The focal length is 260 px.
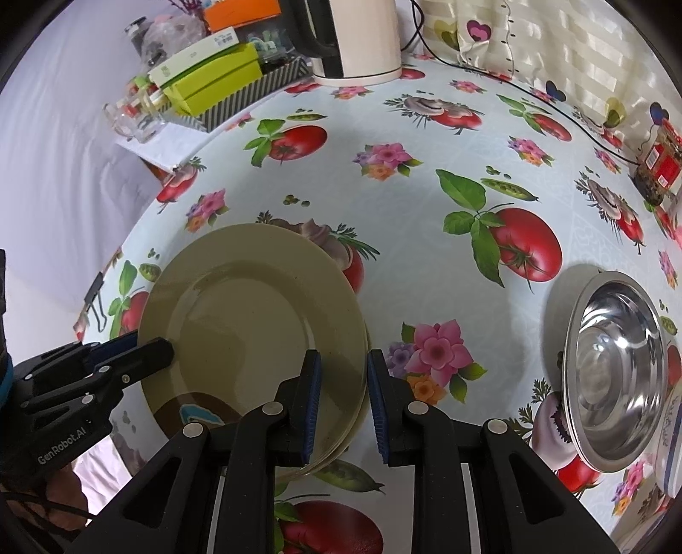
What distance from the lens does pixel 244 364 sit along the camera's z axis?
137 mm

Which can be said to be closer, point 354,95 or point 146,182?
point 354,95

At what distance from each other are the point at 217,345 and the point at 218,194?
0.171 m

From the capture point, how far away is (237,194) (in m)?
0.231

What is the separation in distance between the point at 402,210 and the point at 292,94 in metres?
0.292

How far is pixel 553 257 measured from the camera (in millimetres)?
152

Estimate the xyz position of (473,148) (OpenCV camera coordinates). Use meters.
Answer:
(0.132, -0.141, 0.208)

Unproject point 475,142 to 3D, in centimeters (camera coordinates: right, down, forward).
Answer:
(13.7, -15.0, 21.1)

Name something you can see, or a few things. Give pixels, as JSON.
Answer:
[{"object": "white dish", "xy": [675, 443]}, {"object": "steel bowl", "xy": [617, 375]}, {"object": "white kettle", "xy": [353, 38]}]

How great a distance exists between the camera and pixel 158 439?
5.75 inches

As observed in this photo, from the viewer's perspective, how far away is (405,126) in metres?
0.234

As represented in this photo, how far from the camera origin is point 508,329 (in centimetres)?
14.0

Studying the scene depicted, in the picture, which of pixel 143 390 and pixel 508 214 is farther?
pixel 508 214

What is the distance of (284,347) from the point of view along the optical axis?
0.137 metres

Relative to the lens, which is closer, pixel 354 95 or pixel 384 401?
pixel 384 401

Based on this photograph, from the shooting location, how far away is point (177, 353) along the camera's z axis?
0.462 ft

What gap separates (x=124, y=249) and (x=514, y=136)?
48.7cm

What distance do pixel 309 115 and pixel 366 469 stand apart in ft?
1.164
